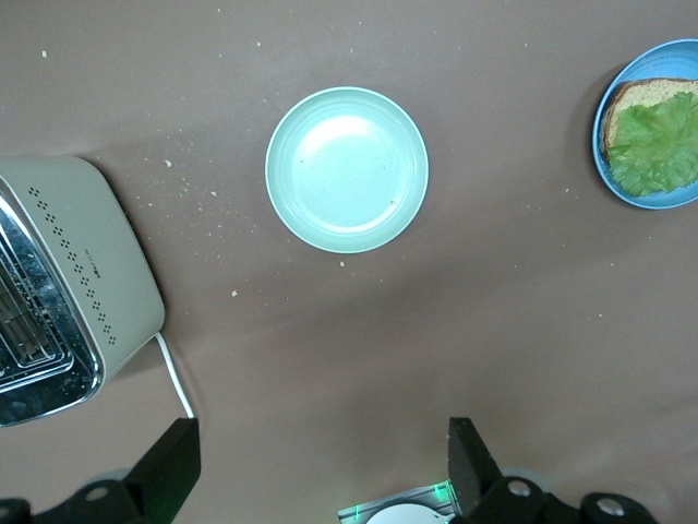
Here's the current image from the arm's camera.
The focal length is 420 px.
Question: If this photo were rotated 180 degrees, would the toaster end up right of centre? Answer in JSON.
Answer: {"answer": "yes"}

Question: To centre the toaster, which direction would be productive to pan, right or left? Answer in JSON.
Answer: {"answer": "left"}

